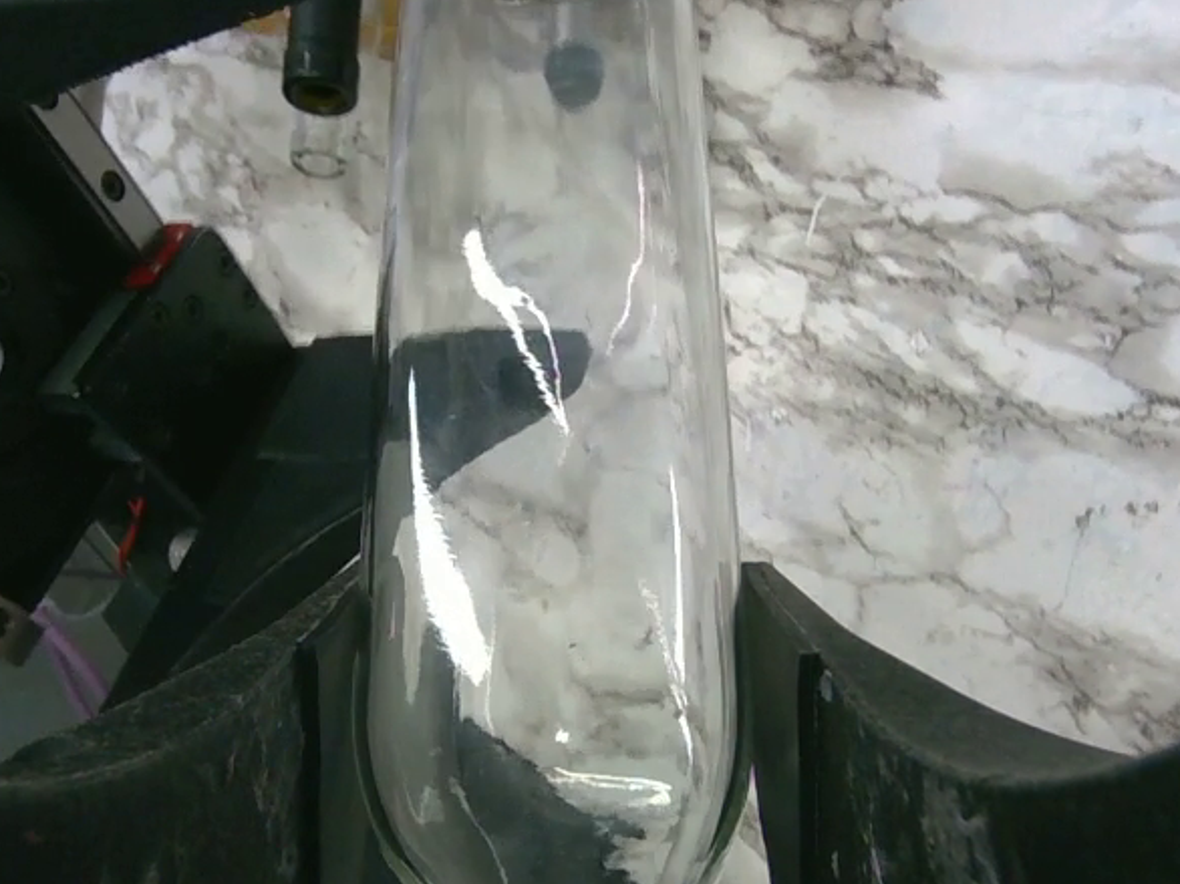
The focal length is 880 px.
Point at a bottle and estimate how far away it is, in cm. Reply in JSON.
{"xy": [552, 768], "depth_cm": 11.8}
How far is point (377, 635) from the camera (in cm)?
12.4
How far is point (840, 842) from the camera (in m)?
0.079
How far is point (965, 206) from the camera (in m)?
0.386
